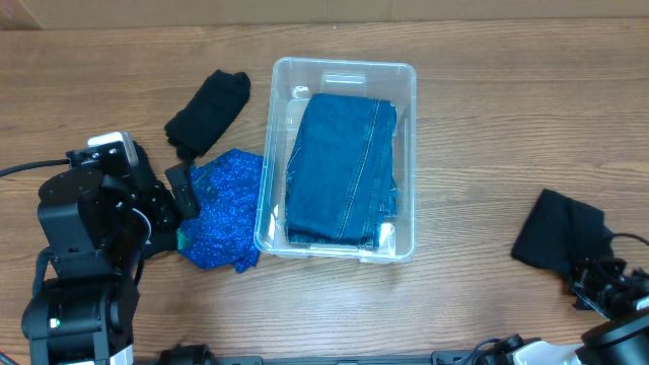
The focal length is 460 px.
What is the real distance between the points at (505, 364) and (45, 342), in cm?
61.0
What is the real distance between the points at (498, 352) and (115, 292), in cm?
57.8
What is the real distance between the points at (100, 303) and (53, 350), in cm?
5.3
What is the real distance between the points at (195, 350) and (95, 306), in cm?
33.4
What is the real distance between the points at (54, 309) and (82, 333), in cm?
3.2
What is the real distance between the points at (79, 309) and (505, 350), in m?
0.60
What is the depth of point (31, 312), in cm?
39.3
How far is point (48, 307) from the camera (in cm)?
39.5
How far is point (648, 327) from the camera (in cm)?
45.6
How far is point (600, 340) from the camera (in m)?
0.46
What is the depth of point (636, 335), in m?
0.45
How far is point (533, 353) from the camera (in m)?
0.64
